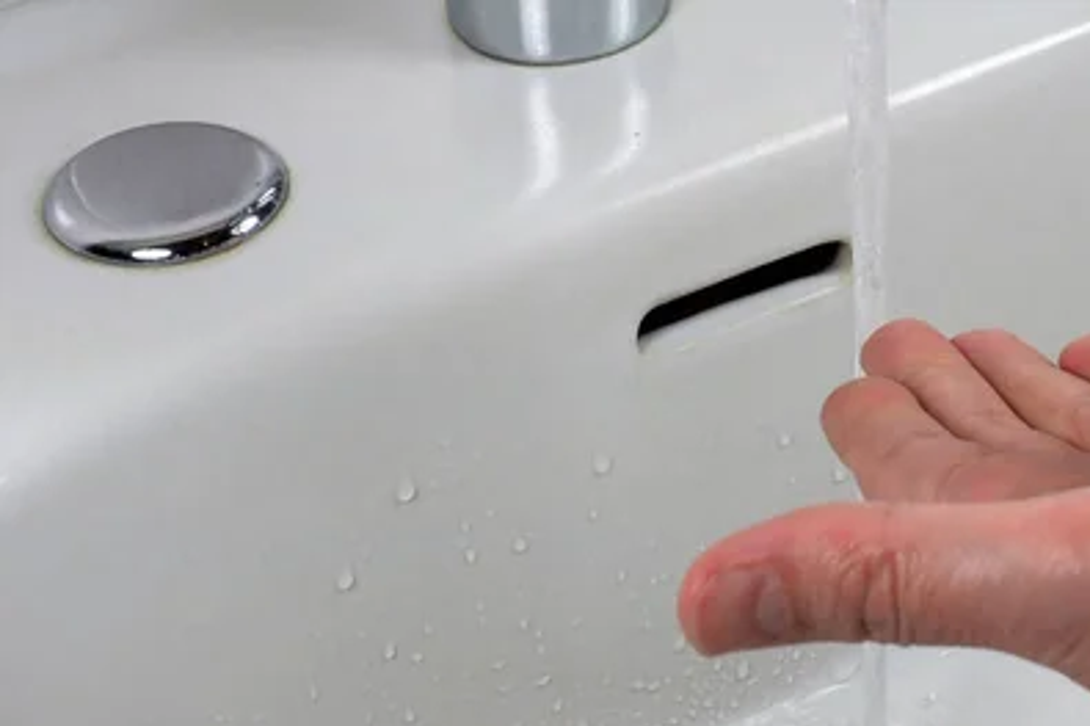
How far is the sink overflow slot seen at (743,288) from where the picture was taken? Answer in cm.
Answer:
57.9 centimeters
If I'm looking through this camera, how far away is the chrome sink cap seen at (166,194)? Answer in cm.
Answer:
54.4 centimeters
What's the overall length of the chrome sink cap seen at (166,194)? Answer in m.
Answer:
0.043 meters
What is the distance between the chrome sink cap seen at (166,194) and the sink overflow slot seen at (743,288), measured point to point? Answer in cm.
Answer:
10.6 centimeters
